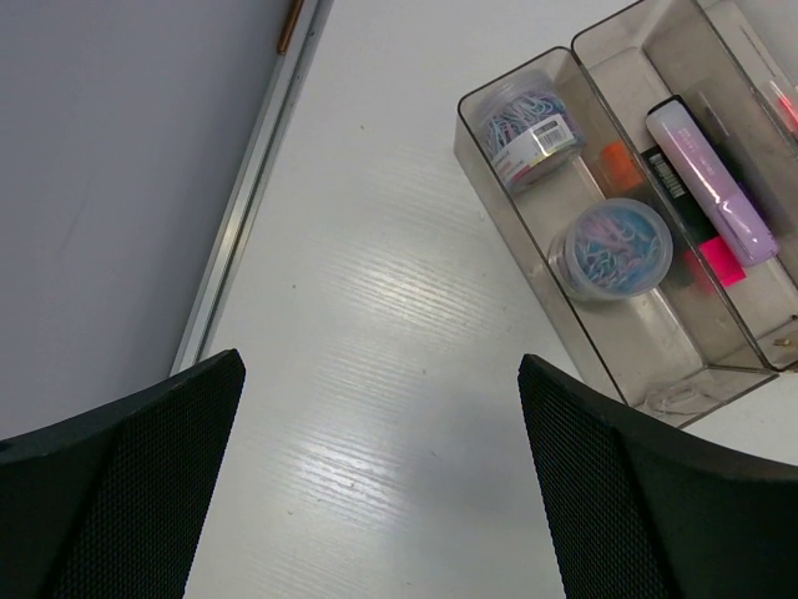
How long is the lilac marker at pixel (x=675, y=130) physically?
Approx. 12.1 centimeters
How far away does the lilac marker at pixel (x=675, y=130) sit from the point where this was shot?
Approx. 31.7 centimeters
